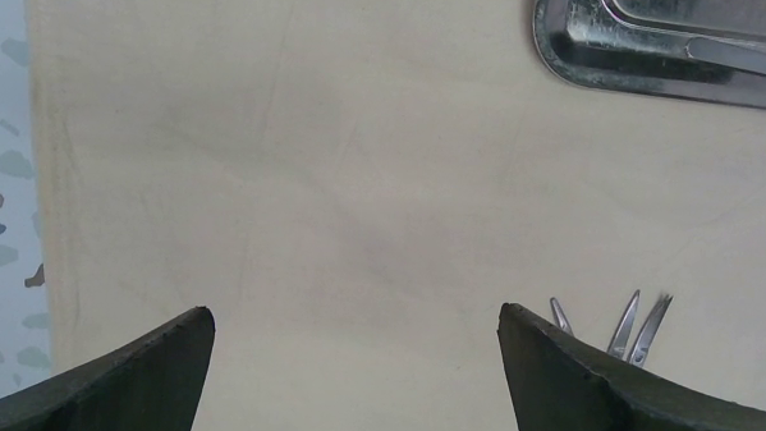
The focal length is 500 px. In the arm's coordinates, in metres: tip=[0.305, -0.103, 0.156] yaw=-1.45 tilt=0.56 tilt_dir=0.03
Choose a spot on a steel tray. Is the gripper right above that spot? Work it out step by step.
Steel tray: pixel (568, 35)
Going straight down, the gripper lands at: (353, 204)
Error right in the image: about 0.115 m
Error up in the image: about 0.091 m
Image right, in the arm's axes = (cos(yaw), sin(yaw)) = (cos(-1.45), sin(-1.45)) = (0.121, -0.993)
Image up, in the arm's axes = (-sin(yaw), cos(yaw)) = (0.993, 0.121)
Move = error right * image right + error up * image up = 0.115 * (0.121, -0.993) + 0.091 * (0.993, 0.121) = (0.104, -0.103) m
Target = tip + move = (0.305, -0.103) + (0.104, -0.103) = (0.409, -0.206) m
Length of the move = sqrt(0.104^2 + (-0.103)^2) = 0.146 m
Lined up (within 0.02 m)? 0.146 >= 0.02, so no
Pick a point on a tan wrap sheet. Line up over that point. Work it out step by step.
Tan wrap sheet: pixel (352, 150)
Going straight down, the gripper lands at: (353, 204)
Error right in the image: about 0.000 m
Error up in the image: about 0.030 m
Image right, in the arm's axes = (cos(yaw), sin(yaw)) = (cos(-1.45), sin(-1.45)) = (0.121, -0.993)
Image up, in the arm's axes = (-sin(yaw), cos(yaw)) = (0.993, 0.121)
Move = error right * image right + error up * image up = 0.000 * (0.121, -0.993) + 0.030 * (0.993, 0.121) = (0.030, 0.004) m
Target = tip + move = (0.305, -0.103) + (0.030, 0.004) = (0.335, -0.099) m
Length of the move = sqrt(0.030^2 + 0.004^2) = 0.030 m
Lined up before the move (within 0.02 m)? 0.030 >= 0.02, so no
